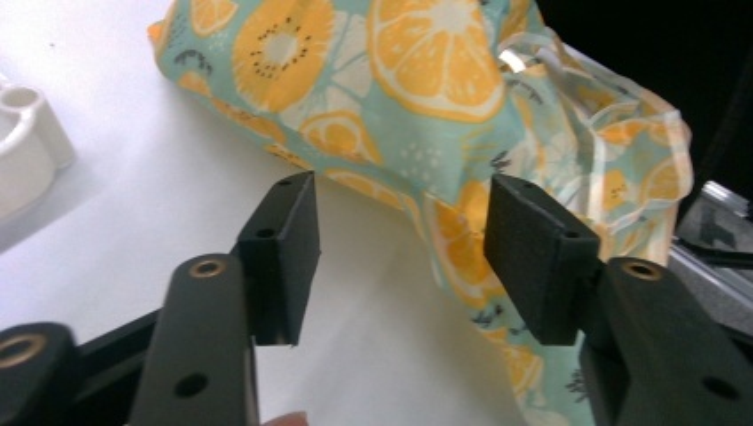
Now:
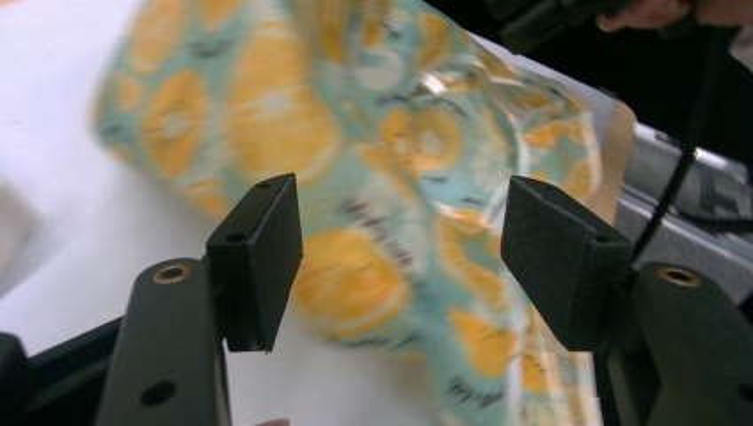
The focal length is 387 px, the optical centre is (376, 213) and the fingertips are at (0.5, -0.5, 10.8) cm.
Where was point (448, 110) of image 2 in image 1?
[522, 94]
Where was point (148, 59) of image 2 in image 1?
out of view
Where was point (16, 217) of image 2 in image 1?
[52, 147]
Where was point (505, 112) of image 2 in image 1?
[573, 107]
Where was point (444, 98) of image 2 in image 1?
[521, 80]
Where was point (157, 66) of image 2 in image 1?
out of view
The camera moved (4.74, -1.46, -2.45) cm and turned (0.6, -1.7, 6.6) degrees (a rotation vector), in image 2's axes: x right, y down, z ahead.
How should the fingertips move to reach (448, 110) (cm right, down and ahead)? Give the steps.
Match in image 1: (522, 94)
Lens distortion: small
Corrected for the turn = (522, 94) rotated by (-0.6, 1.7, -6.6) degrees = (520, 80)
Parallax in x = 520 - 448 = 72 px
Pixels from centre = 520 - 376 = 144 px
Depth = (focal length * move right - pixels from centre * move ahead) / parallax = (387 * 4.74 - 144 * (-2.45)) / 72 = (1834.38 - (-352.8)) / 72 = 2187.18 / 72 = 30.4 cm
Right of the camera = (x - centre x) * depth / focal length = (448 - 376) * 30.4 / 387 = 5.7 cm
Down from the camera = (y - centre y) * depth / focal length = (110 - 213) * 30.4 / 387 = -8.1 cm
Offset = (right, down, depth) - fingertips = (5.7, -8.1, 30.4) - (0.5, -0.5, 10.8) = (5.2, -7.6, 19.6) cm
Between the fingers? no
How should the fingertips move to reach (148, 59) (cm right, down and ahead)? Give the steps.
Match in image 1: out of view, so can't triangulate
Depth by eye ≈ 18.6 cm
Right of the camera ≈ -11.1 cm
Down from the camera ≈ -7.5 cm
Offset = (right, down, depth) - fingertips = (-11.1, -7.5, 18.6) - (0.5, -0.5, 10.8) = (-11.6, -7.0, 7.8) cm
Between the fingers? no
